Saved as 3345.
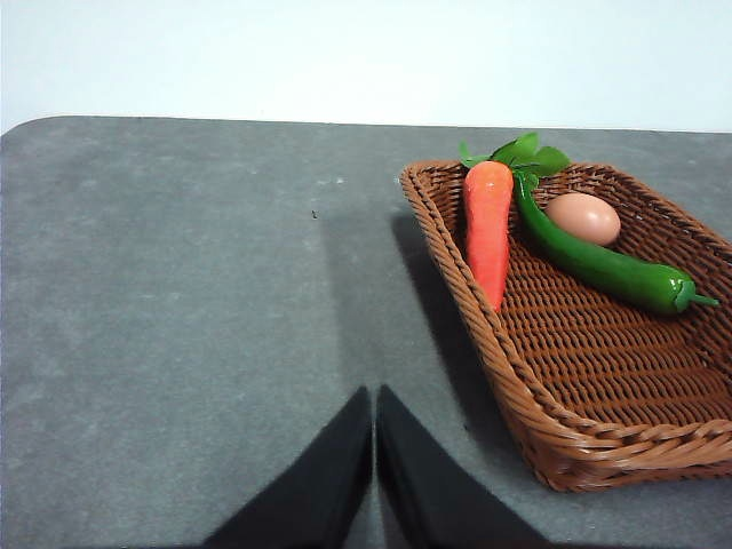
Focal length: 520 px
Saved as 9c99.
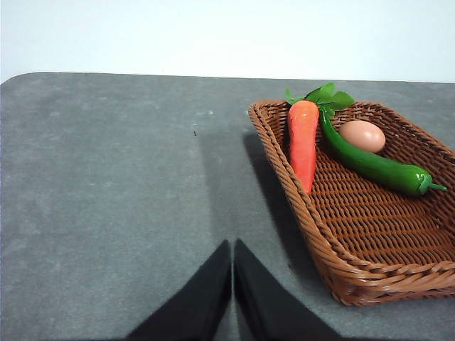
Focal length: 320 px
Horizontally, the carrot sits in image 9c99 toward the right.
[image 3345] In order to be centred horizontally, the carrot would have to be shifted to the left.
